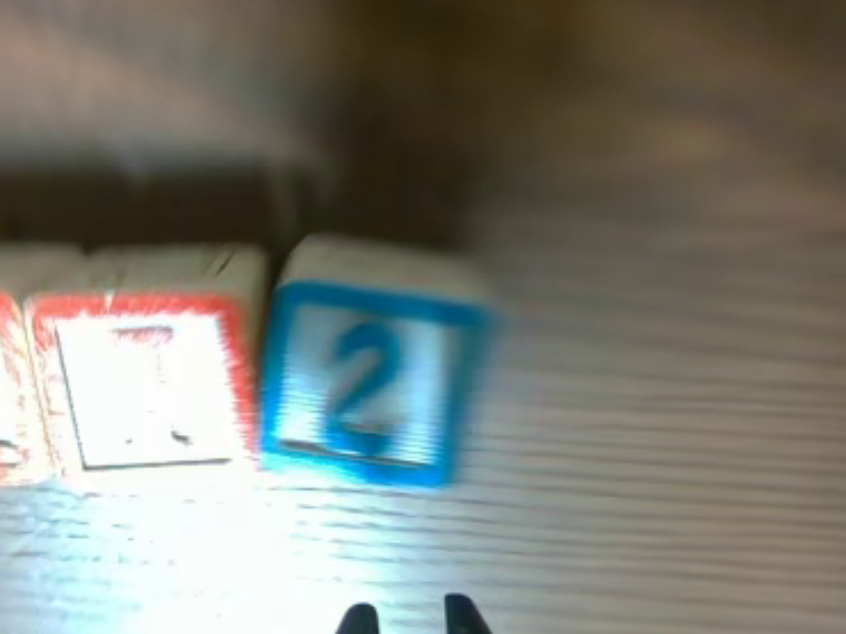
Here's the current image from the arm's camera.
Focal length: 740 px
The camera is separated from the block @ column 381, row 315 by 10 cm.
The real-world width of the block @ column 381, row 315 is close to 3 cm.
